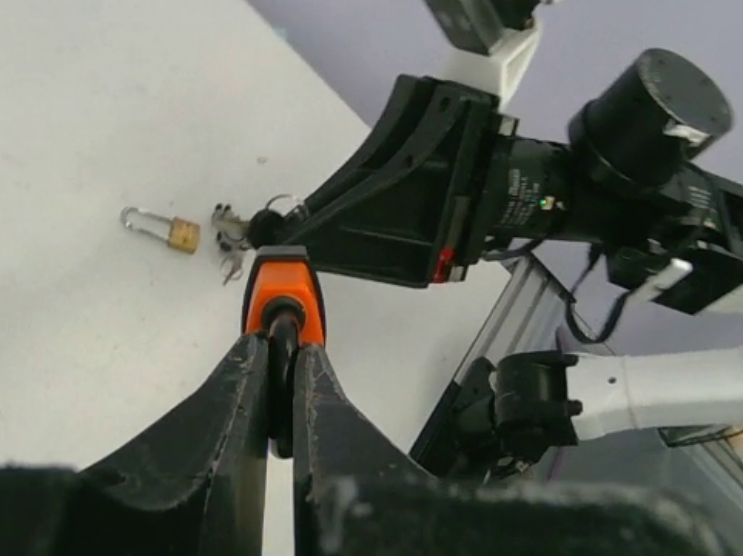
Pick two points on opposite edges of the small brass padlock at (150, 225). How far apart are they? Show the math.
Actual span ≈ 7.6 cm
Edge pixels: (120, 215), (199, 241)
Span in the image = √((199 − 120)² + (241 − 215)²) = 83 px
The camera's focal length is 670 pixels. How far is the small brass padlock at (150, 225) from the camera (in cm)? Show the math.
Depth = focal length × actual span ÷ span in the image = 670 × 7.6 ÷ 83 = 61.3 cm
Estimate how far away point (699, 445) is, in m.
0.914
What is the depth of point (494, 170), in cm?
32.2
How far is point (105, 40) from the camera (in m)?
0.704
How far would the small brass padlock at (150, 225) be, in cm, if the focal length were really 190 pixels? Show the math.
Depth = focal length × actual span ÷ span in the image = 190 × 7.6 ÷ 83 = 17.4 cm
